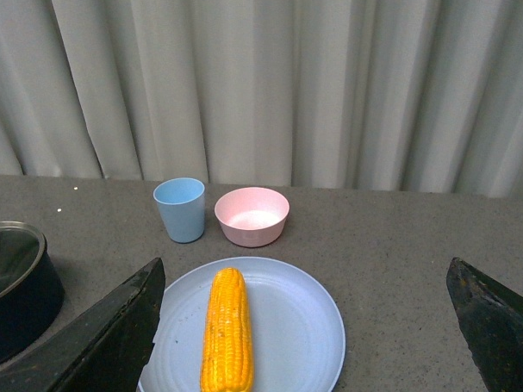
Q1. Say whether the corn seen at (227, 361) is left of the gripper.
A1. yes

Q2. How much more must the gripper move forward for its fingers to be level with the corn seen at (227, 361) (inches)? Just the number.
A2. 4.7

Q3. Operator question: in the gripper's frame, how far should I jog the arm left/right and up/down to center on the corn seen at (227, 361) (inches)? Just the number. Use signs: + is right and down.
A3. (-1.9, 9.0)

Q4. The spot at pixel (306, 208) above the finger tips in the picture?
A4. yes

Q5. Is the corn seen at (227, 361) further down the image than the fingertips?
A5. yes

